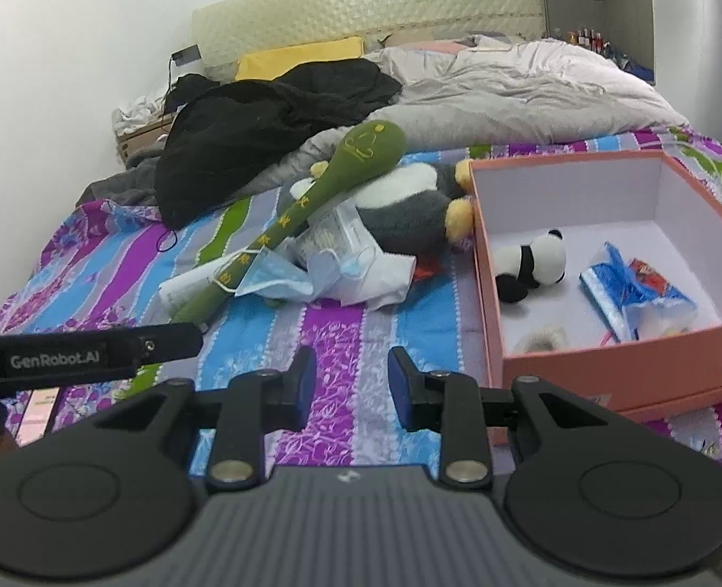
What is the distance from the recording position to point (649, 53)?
128.2 cm

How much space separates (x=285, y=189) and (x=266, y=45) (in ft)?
5.175

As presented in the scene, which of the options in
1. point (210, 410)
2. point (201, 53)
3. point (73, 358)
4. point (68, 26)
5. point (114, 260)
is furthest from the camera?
point (201, 53)

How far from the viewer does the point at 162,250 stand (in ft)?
2.386

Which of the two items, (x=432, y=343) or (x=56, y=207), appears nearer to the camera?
(x=432, y=343)

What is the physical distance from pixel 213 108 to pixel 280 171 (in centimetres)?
22.4

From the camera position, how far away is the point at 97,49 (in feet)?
4.686

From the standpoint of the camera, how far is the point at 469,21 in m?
1.601

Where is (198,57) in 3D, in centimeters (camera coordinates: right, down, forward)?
(-89.4, -128.0, 178.9)

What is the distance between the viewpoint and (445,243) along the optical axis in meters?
0.505

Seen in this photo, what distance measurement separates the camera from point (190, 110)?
813mm

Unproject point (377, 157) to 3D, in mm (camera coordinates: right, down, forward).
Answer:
(24, -186, 529)

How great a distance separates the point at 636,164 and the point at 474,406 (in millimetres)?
565

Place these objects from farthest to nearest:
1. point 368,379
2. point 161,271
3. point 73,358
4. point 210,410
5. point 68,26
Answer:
point 68,26 → point 161,271 → point 368,379 → point 73,358 → point 210,410

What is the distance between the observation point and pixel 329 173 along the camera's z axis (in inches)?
21.42

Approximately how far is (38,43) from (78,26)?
1.022 feet

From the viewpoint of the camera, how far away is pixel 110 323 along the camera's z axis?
22.36 inches

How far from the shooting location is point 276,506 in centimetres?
5.1

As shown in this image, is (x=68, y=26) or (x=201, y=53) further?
(x=201, y=53)

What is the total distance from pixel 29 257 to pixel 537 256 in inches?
65.59

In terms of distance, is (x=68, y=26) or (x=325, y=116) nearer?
(x=325, y=116)

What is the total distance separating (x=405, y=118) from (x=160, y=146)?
857 mm

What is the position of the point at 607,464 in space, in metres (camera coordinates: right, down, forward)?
(0.041, 0.030, 0.054)
